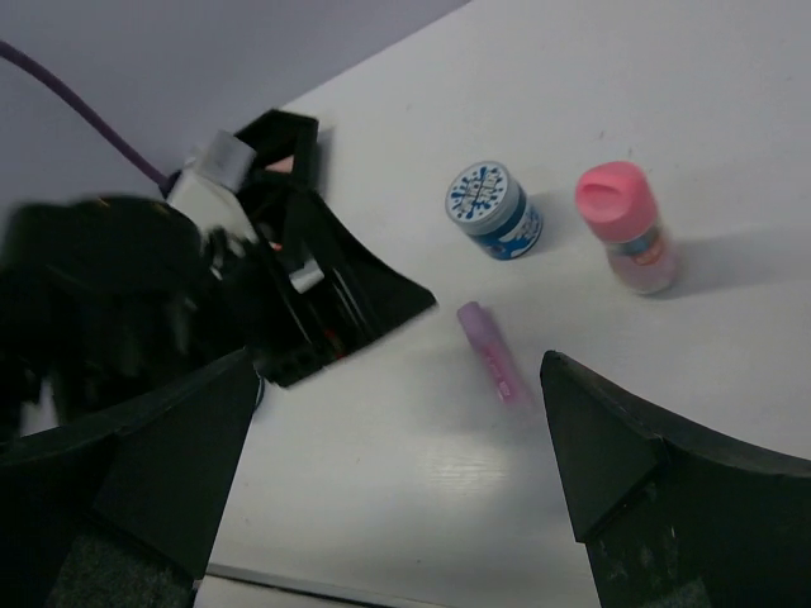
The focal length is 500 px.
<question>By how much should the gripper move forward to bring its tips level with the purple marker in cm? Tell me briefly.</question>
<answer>18.2 cm or so.</answer>
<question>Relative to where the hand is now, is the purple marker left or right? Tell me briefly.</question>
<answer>Right, that's it.</answer>
